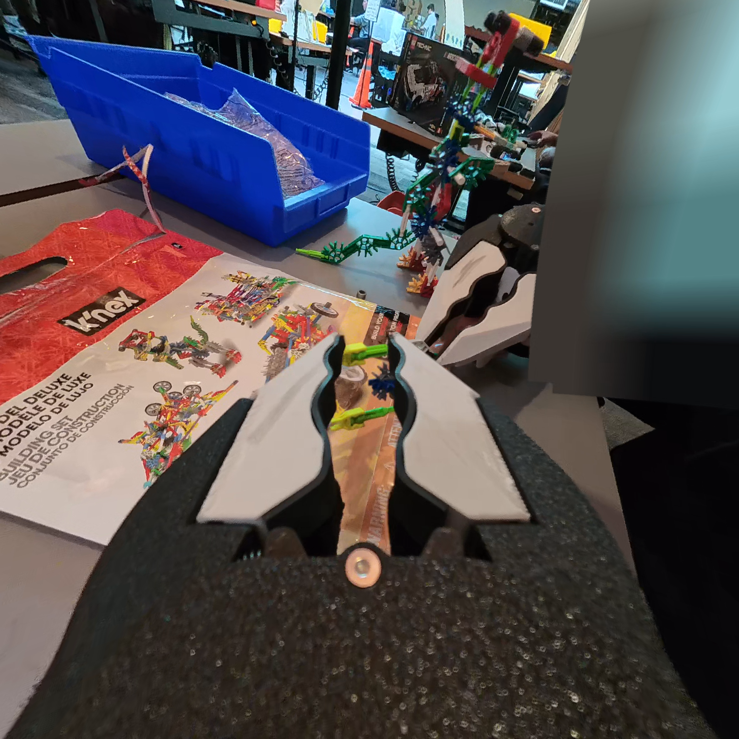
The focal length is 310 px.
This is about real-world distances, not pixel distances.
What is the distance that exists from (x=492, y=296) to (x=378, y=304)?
0.128 metres

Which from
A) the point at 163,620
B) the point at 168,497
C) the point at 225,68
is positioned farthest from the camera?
the point at 225,68

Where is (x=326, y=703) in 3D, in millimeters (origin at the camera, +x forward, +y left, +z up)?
(38, 5, -41)

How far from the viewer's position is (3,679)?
0.112 m

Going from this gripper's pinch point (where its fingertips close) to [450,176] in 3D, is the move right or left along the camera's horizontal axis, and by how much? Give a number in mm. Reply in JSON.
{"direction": "right", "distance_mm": 70}

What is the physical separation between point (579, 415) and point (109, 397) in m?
0.364

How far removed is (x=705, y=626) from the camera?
170mm

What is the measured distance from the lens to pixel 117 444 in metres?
0.170

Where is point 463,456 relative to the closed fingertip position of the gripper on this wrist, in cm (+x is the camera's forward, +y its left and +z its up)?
(-7.6, -2.3, -3.7)

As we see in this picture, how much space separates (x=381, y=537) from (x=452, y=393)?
4.45 inches

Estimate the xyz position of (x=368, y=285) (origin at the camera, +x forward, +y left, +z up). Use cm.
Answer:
(34.3, 0.1, 9.2)

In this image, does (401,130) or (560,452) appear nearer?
(560,452)

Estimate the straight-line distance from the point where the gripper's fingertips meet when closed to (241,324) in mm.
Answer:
148

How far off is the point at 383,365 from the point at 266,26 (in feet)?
9.491

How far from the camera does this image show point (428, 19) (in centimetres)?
393.7

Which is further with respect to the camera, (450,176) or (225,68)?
(225,68)

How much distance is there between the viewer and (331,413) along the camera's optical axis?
0.105 metres

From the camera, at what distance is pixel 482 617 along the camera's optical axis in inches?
1.80

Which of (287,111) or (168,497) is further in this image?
(287,111)

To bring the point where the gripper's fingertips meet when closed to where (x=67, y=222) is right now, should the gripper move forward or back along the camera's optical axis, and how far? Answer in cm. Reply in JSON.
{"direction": "forward", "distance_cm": 13.8}

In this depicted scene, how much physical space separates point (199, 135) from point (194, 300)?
0.160 m

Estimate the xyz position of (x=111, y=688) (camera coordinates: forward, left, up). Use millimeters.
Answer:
(40, 33, -41)

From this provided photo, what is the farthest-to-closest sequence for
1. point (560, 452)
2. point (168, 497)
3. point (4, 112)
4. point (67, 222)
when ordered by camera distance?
point (4, 112), point (67, 222), point (560, 452), point (168, 497)

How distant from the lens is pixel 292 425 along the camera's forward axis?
84 mm

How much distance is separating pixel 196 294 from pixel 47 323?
9.4cm

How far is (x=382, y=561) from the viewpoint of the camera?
52mm

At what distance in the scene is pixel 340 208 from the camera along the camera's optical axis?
1.411ft
